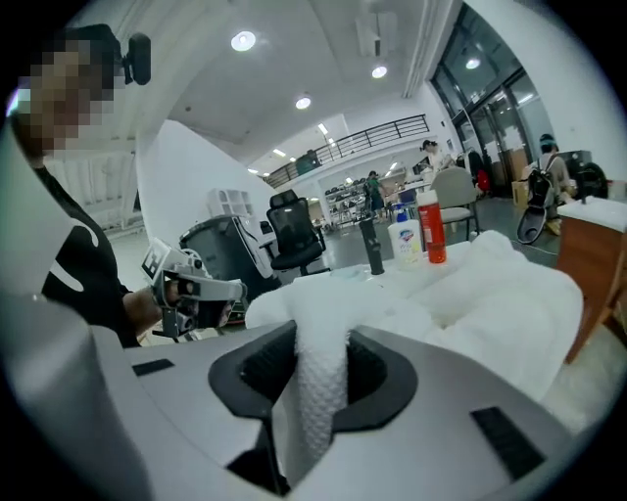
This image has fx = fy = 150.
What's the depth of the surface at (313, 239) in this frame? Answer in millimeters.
Estimated at 1724 mm.
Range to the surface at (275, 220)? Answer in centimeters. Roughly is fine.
It's about 174 cm away.
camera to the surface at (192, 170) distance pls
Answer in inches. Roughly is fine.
I'd say 80 in.
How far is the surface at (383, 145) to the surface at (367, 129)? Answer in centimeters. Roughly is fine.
Close to 93 cm.
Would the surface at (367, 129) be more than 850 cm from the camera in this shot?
Nope.
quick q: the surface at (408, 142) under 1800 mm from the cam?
Nope.
